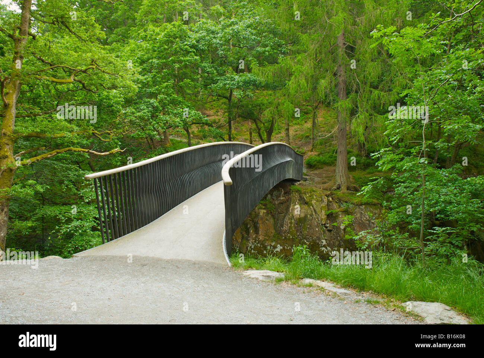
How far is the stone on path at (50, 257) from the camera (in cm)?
508.6
